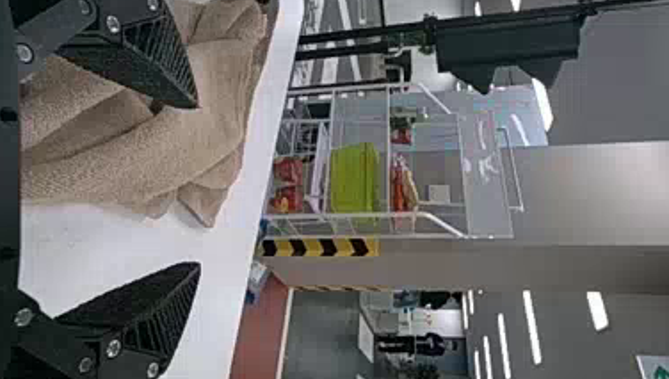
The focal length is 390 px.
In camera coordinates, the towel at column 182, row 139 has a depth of 0.33 metres.
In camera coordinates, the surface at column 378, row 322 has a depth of 7.89 metres.
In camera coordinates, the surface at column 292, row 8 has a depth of 0.78 metres.
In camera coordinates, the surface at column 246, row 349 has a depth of 2.38 metres.
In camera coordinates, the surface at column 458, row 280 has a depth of 2.58 metres.
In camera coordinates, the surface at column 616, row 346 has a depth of 3.29 metres.
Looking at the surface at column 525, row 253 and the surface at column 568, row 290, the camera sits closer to the surface at column 525, row 253.
